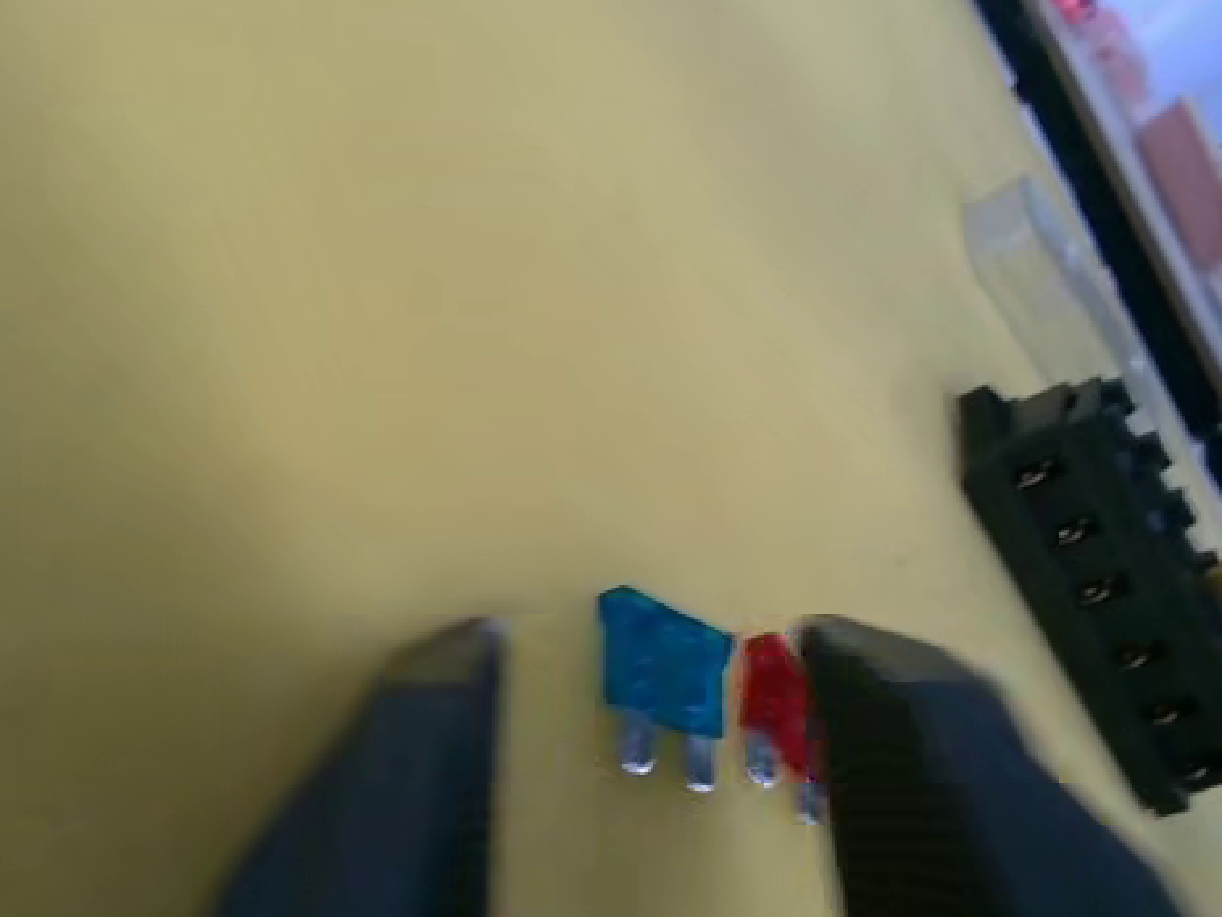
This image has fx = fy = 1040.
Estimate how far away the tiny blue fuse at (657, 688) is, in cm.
11.5
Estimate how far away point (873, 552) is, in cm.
17.9
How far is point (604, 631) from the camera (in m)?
0.114
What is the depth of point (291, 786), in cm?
8.2
